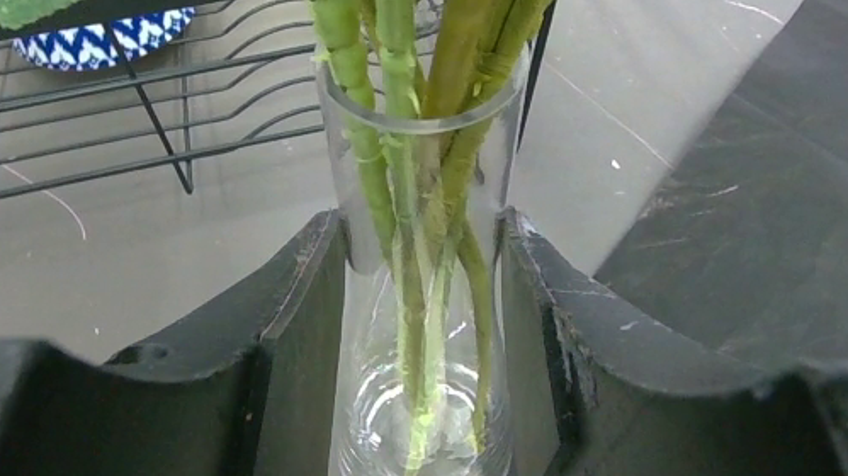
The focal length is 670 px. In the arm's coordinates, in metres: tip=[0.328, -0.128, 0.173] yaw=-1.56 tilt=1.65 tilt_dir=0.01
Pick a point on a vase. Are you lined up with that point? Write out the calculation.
Vase: at (400, 300)
Going straight down, the gripper lands at: (432, 469)
Gap right in the image: about -0.005 m
Gap up in the image: about -0.013 m, after correcting for the viewing angle (in raw pixels, the point is above the landing spot)
Image right, in the arm's axes = (cos(yaw), sin(yaw)) = (cos(-1.56), sin(-1.56)) = (0.011, -1.000)
Image up, in the arm's axes = (-sin(yaw), cos(yaw)) = (1.000, 0.011)
Move = gap right * image right + gap up * image up = -0.005 * (0.011, -1.000) + (-0.013) * (1.000, 0.011) = (-0.013, 0.005) m
New position = tip + move = (0.328, -0.128) + (-0.013, 0.005) = (0.315, -0.123) m
Distance to move = sqrt((-0.013)^2 + 0.005^2) = 0.014 m
Lined up (within 0.02 m)? 0.014 < 0.02, so yes
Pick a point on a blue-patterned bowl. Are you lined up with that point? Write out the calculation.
Blue-patterned bowl: at (67, 50)
Going straight down, the gripper lands at: (432, 469)
Gap right in the image: about -0.210 m
Gap up in the image: about 0.213 m
Image right, in the arm's axes = (cos(yaw), sin(yaw)) = (cos(-1.56), sin(-1.56)) = (0.011, -1.000)
Image up, in the arm's axes = (-sin(yaw), cos(yaw)) = (1.000, 0.011)
Move = gap right * image right + gap up * image up = -0.210 * (0.011, -1.000) + 0.213 * (1.000, 0.011) = (0.211, 0.212) m
New position = tip + move = (0.328, -0.128) + (0.211, 0.212) = (0.539, 0.084) m
Distance to move = sqrt(0.211^2 + 0.212^2) = 0.299 m
Lined up (within 0.02 m)? 0.299 >= 0.02, so no
